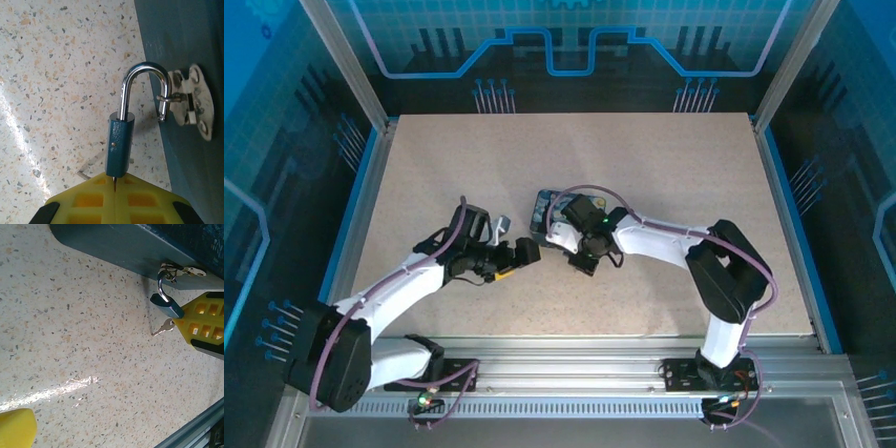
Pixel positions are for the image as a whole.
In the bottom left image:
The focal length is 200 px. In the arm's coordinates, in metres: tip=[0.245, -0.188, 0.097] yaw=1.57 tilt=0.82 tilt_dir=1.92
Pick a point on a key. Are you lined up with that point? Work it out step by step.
Key: pixel (162, 329)
Where the gripper would land if it went straight down: (54, 373)
Offset right in the image ≈ 0.120 m
Offset up in the image ≈ 0.022 m
Image right, in the arm's axes = (cos(yaw), sin(yaw)) = (cos(1.57), sin(1.57)) = (0.001, 1.000)
Image up, in the arm's axes = (-sin(yaw), cos(yaw)) = (-1.000, 0.001)
Move = offset right · image right + offset up · image up = 0.120 · (0.001, 1.000) + 0.022 · (-1.000, 0.001) = (-0.022, 0.120) m
New position = tip + move = (0.245, -0.188) + (-0.022, 0.120) = (0.223, -0.068) m
Distance to move = √((-0.022)² + 0.120²) = 0.122 m
Lined up (within 0.02 m)? 0.122 ≥ 0.02, so no
